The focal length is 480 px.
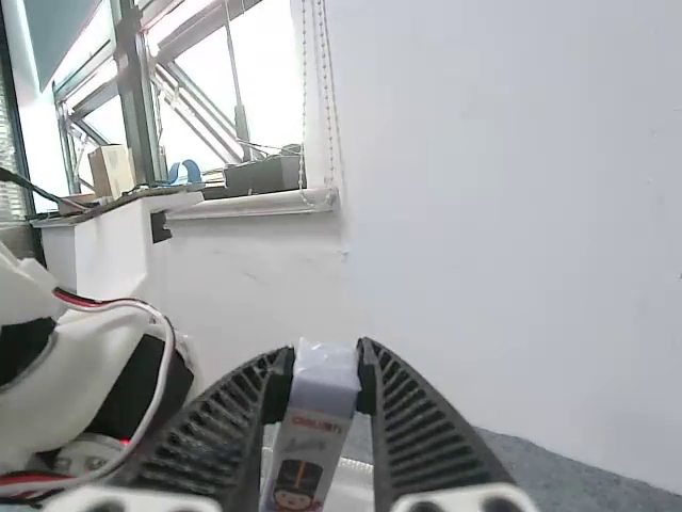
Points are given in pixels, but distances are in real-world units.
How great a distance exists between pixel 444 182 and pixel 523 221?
0.301 ft

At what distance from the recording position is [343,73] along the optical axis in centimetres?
56.1

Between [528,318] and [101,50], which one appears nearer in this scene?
[528,318]

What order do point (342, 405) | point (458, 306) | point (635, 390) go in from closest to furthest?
point (342, 405), point (635, 390), point (458, 306)

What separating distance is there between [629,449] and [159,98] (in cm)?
144.4

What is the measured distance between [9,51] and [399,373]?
8.323 ft

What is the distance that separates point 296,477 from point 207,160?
1240mm

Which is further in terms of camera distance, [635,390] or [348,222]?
[348,222]

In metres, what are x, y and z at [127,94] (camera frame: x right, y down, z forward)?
(-0.670, -0.486, 1.444)

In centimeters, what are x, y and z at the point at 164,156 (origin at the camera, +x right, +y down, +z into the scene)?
(-55.1, -29.7, 142.5)

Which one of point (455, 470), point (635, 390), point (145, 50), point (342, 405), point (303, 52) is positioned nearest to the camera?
point (455, 470)

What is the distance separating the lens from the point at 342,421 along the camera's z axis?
117 millimetres

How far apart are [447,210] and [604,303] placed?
0.544ft

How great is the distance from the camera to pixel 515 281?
429 mm

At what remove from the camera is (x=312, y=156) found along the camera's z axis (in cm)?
62.3

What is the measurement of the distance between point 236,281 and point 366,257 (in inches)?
11.98

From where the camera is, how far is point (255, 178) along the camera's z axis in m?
0.79

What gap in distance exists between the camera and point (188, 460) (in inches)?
3.24

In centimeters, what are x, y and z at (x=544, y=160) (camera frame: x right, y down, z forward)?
(16.0, -8.0, 40.1)

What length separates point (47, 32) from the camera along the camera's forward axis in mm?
1792

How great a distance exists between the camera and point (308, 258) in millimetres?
645

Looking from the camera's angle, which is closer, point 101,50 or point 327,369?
point 327,369

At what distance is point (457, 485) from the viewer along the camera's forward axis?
3.18 inches
